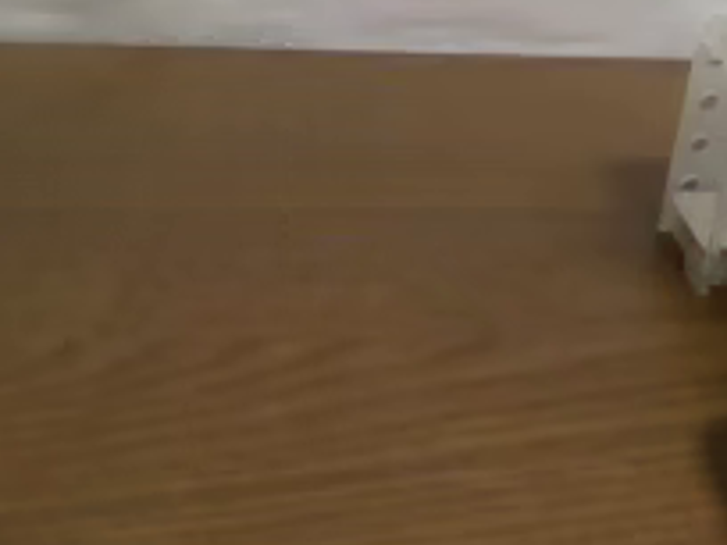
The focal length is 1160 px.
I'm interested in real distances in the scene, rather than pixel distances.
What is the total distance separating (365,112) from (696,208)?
0.185 meters

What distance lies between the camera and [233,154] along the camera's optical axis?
1.733 feet

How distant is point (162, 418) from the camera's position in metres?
0.379

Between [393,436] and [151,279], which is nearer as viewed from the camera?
[393,436]

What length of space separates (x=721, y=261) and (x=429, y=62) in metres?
0.230

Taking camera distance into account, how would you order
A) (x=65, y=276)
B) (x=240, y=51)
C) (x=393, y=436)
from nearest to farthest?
(x=393, y=436), (x=65, y=276), (x=240, y=51)

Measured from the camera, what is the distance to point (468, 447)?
37.4 centimetres

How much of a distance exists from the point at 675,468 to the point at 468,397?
7.1cm

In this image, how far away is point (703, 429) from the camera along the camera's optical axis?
0.387 meters

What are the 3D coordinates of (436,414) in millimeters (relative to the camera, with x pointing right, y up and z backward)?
(25, -47, -387)

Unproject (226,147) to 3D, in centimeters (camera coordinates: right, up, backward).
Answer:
(-6.3, 5.8, -53.5)

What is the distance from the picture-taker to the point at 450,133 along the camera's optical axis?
55.7cm

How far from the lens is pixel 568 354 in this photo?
41.7 cm

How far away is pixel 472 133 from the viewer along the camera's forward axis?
1.832ft

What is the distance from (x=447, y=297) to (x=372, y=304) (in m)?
0.030

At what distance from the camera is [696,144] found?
0.447m

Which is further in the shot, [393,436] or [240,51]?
[240,51]

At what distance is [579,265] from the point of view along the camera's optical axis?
468mm

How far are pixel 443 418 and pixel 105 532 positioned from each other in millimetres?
114

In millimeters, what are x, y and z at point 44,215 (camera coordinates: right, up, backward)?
(-130, 24, -476)

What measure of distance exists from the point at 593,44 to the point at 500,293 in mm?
251

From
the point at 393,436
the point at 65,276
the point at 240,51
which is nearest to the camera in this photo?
the point at 393,436
